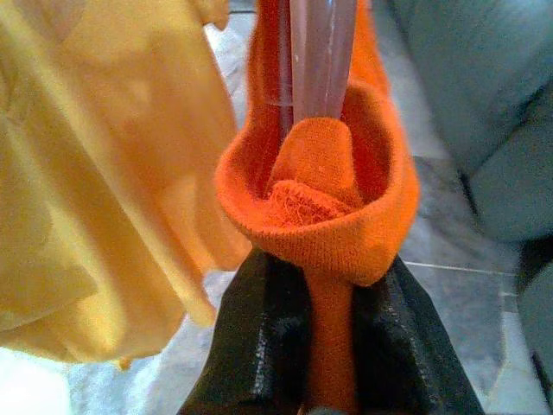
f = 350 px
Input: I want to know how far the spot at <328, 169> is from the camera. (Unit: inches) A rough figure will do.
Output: Approximately 3 inches
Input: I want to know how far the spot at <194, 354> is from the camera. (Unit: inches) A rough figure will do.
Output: Approximately 26 inches
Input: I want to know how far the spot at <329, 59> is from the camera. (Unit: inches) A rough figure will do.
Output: Approximately 3 inches
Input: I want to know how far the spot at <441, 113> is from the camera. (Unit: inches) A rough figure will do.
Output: Approximately 35 inches
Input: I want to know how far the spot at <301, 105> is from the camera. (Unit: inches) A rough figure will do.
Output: Approximately 3 inches
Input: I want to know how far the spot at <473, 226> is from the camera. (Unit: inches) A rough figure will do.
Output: Approximately 33 inches
